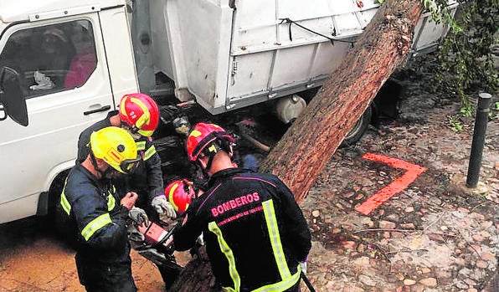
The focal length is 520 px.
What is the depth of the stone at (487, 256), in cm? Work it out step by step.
Edges: (480, 256), (496, 259)
Real size ≈ 14.2 cm
Size in the image = √((496 − 480)² + (259 − 256)²) = 16 px
Depth = focal length × real size / size in the image = 520 × 14.2 / 16 = 461.5 cm
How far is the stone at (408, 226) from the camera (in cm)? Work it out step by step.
Edges: (400, 226), (415, 226)
Real size ≈ 14.3 cm
Size in the image = 415 − 400 = 15 px
Depth = focal length × real size / size in the image = 520 × 14.3 / 15 = 495.7 cm
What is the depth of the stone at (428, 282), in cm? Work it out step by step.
Edges: (420, 282), (437, 282)
Real size ≈ 13.9 cm
Size in the image = 437 − 420 = 17 px
Depth = focal length × real size / size in the image = 520 × 13.9 / 17 = 425.2 cm
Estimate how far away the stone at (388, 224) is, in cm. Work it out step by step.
Edges: (378, 224), (396, 225)
Real size ≈ 16.7 cm
Size in the image = √((396 − 378)² + (225 − 224)²) = 18 px
Depth = focal length × real size / size in the image = 520 × 16.7 / 18 = 482.4 cm
